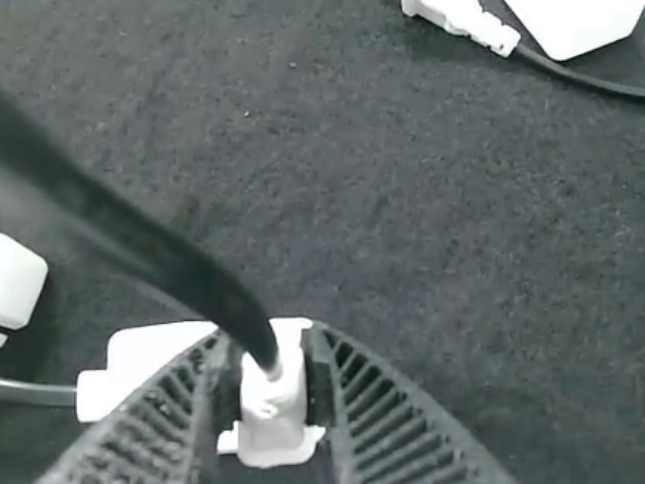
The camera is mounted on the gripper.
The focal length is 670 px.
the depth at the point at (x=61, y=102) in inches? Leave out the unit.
8.5
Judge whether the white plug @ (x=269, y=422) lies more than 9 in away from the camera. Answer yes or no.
no
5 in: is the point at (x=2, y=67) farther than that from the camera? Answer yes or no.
yes
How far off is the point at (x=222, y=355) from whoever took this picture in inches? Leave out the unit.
4.7
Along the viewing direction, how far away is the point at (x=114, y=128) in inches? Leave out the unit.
8.3
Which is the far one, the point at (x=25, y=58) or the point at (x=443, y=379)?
point at (x=25, y=58)
